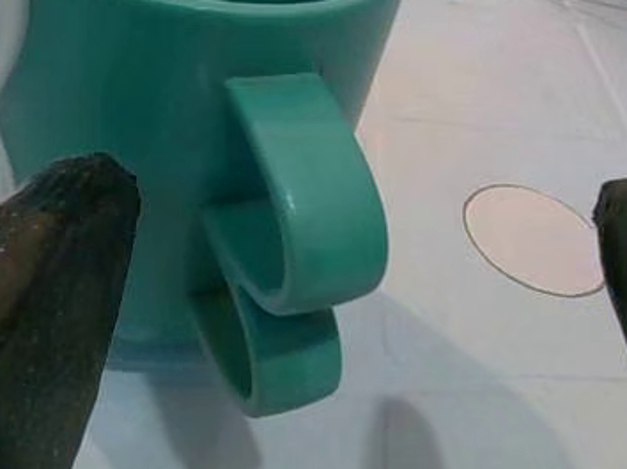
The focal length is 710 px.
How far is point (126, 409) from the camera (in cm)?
14.9
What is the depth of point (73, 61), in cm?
9.9
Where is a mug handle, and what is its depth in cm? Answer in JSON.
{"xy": [298, 252], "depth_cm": 8.8}
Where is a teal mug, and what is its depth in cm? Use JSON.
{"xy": [192, 0], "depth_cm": 9.3}
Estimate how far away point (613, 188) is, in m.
0.097
